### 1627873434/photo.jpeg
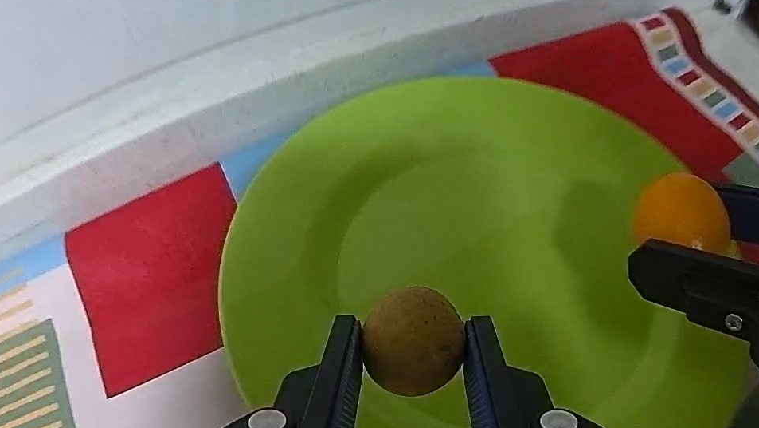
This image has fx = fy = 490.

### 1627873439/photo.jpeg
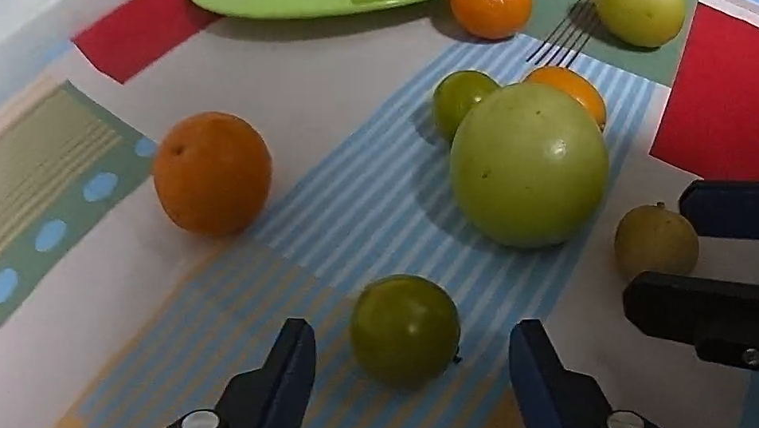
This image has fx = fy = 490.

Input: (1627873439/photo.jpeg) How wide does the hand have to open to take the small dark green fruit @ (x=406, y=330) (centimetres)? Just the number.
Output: 2.7
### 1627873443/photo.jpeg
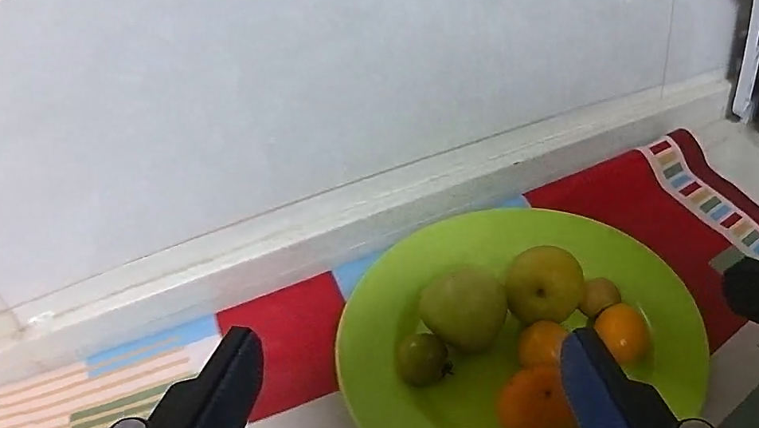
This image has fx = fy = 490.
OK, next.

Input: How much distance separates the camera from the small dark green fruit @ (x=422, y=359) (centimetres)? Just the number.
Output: 25.1
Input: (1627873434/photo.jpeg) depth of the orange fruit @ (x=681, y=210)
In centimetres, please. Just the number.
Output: 13.7
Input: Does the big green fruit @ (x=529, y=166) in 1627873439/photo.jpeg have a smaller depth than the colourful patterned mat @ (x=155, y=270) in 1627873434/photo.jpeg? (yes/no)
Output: yes
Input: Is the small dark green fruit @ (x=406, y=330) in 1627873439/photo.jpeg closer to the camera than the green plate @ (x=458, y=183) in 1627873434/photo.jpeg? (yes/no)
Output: yes
